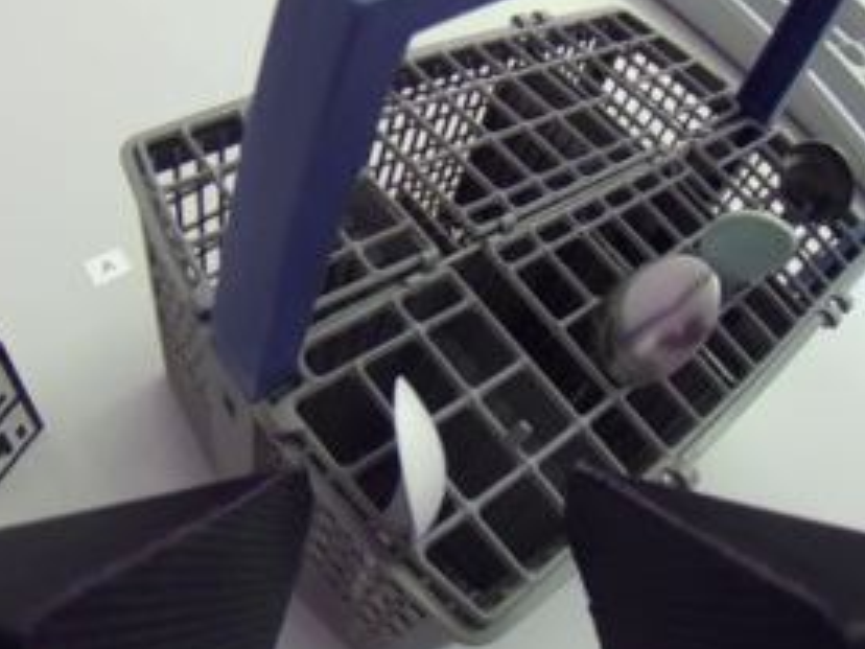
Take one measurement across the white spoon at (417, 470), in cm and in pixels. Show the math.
Real size ≈ 2.9 cm
Endpoints: (413, 553), (422, 400)
Size in the image = sqrt((422 - 413)^2 + (553 - 400)^2) = 153 px
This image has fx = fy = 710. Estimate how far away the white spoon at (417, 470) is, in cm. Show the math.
Depth = focal length * real size / size in the image = 710 * 2.9 / 153 = 13.5 cm
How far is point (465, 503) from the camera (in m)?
0.137
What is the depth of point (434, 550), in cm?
13.1
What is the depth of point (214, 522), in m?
0.074
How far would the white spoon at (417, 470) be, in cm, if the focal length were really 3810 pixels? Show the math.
Depth = focal length * real size / size in the image = 3810 * 2.9 / 153 = 72.2 cm
